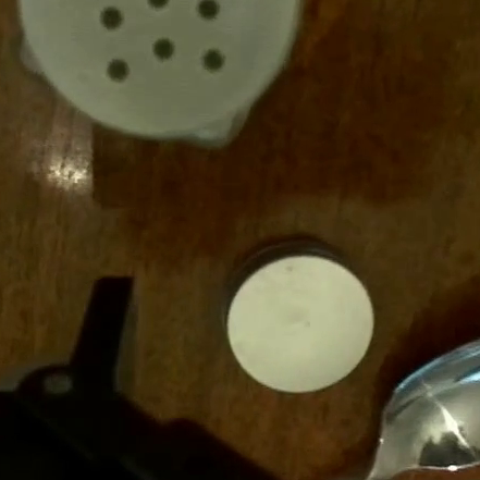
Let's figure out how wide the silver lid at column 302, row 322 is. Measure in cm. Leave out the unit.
4.2
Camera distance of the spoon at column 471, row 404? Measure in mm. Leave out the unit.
226
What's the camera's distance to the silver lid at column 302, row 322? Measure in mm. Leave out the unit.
225
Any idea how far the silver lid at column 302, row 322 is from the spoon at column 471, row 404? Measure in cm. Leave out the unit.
5.3
